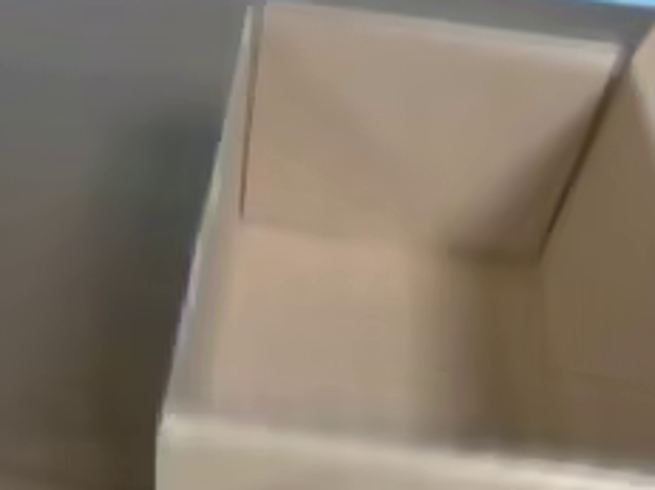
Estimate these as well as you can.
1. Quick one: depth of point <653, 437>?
Around 26.7 centimeters
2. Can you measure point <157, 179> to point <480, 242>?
Around 14.5 centimeters
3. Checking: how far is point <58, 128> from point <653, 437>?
Around 30.0 centimeters
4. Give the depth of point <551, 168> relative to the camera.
Around 37.5 centimeters
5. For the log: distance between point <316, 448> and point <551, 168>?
Around 21.3 centimeters
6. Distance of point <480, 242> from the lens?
Around 40.1 centimeters
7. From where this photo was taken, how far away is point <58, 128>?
Around 43.6 centimeters
